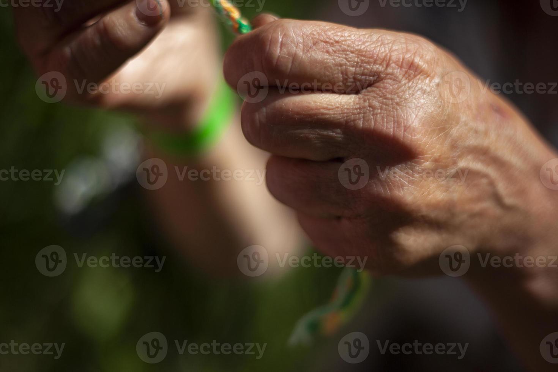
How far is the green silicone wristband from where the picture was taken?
approx. 28.4 cm
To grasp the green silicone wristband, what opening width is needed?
approx. 1.4 cm
